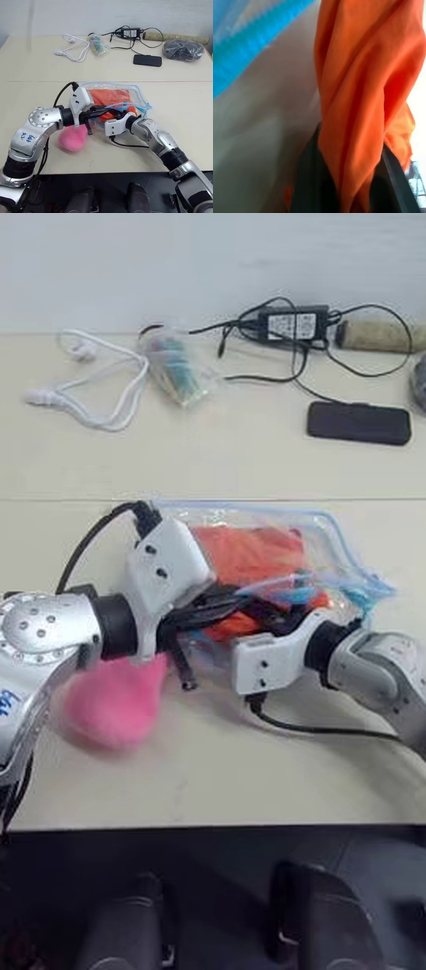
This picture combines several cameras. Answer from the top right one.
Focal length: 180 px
(1) the depth at point (398, 46)? Reply in plain English.
Solution: Close to 6 cm.
(2) Report the depth value at the orange cloth seen at (371, 75). Reply in plain English.
Solution: That's 6 cm.
(3) Is the gap between the camera and point (388, 57) smaller than 10 cm?
Solution: Yes
(4) Camera-to-point (356, 113) range? Reply in plain English.
Solution: About 6 cm.
(5) Report the point-to-point distance between point (339, 176) and the orange cloth seen at (371, 75). Reply in plain English.
Solution: Close to 3 cm.
(6) Estimate depth: point (367, 111). Reply in plain English.
Solution: Approximately 6 cm.
(7) How far does point (342, 103) lie from the point of view of this shot? Reply in plain English.
Solution: Maybe 6 cm.
(8) So how far away from us is point (339, 176) in this picture? Reply in plain English.
Solution: Approximately 6 cm.
